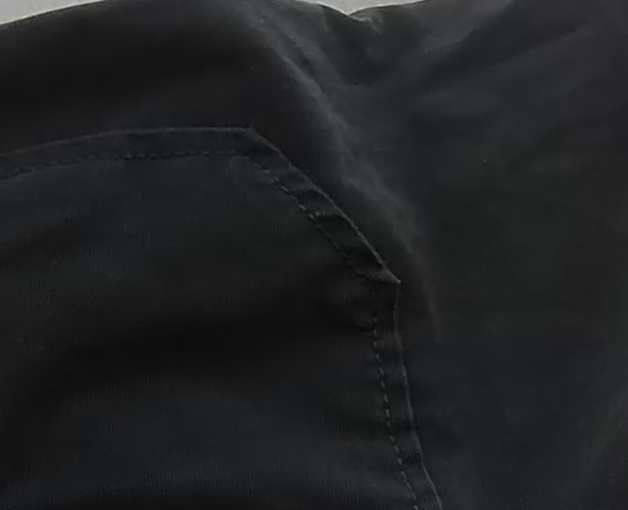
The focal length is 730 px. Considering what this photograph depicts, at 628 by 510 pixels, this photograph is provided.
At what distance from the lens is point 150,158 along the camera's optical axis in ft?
0.527

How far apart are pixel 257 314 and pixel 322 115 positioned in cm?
5.0

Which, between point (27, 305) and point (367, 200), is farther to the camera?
point (367, 200)

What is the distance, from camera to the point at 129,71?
163 millimetres

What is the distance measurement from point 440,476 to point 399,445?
0.43 inches

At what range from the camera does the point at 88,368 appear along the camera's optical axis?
0.490 feet

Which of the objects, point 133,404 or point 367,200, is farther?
point 367,200

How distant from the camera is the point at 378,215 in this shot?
6.69 inches

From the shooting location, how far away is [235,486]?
0.143 metres

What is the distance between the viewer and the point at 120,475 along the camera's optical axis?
142mm

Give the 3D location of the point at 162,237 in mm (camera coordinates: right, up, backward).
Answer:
(-32, 4, -156)

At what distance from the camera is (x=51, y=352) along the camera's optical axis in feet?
0.486

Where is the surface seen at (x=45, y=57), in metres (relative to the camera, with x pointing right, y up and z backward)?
(-0.061, 0.048, -0.160)

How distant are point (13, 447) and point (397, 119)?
0.121 meters

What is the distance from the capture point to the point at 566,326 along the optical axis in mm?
165

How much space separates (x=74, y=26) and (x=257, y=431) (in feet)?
0.331

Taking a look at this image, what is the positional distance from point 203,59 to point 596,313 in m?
0.108

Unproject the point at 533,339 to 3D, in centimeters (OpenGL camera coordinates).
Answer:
(5.1, -1.8, -16.5)

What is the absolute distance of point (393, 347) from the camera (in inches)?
6.34
